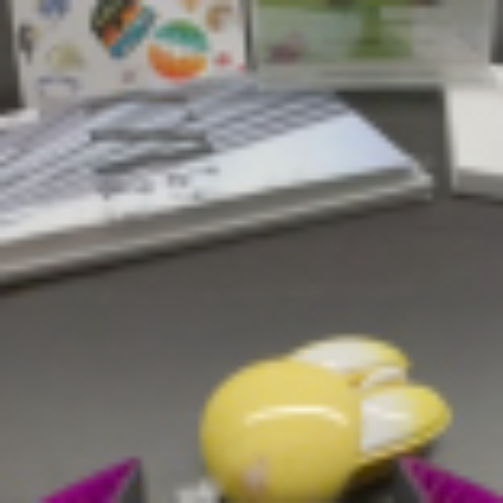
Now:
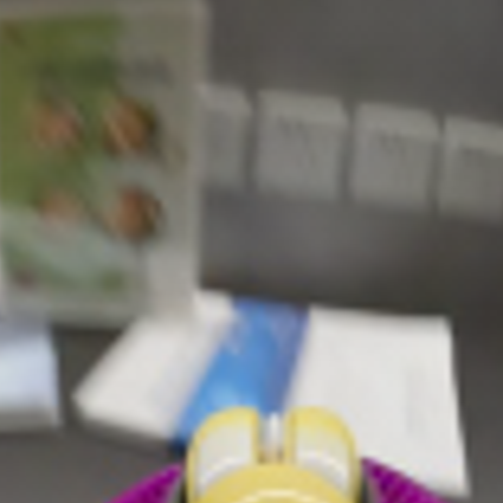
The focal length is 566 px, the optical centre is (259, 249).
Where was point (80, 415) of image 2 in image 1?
[450, 175]
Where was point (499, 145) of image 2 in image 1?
out of view
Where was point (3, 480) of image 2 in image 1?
[410, 267]
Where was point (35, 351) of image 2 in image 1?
[345, 123]
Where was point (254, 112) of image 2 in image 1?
out of view
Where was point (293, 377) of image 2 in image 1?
out of view
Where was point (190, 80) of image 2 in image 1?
out of view
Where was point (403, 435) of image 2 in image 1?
out of view
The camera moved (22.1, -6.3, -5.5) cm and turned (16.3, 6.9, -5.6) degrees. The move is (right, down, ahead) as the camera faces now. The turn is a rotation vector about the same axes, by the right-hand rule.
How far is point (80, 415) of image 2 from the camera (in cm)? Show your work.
Same point in image 1: (450, 175)
Lens distortion: too large to triangulate
Estimated depth ≈ 41.8 cm
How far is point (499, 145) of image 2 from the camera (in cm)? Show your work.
Same point in image 1: out of view, so can't triangulate
Estimated depth ≈ 59.5 cm
